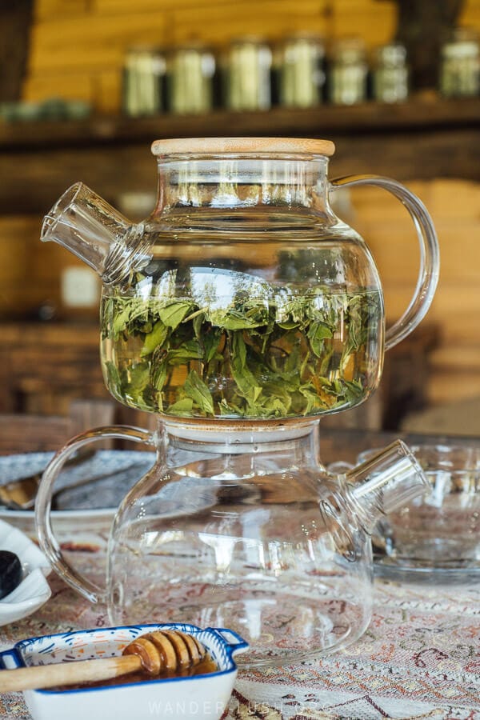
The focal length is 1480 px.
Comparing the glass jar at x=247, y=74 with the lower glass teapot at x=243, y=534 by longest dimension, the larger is the lower glass teapot.
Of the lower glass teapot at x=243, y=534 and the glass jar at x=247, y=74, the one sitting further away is the glass jar.
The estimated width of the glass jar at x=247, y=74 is 8.1 centimeters.
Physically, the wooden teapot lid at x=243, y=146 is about 9.4 centimeters in length.
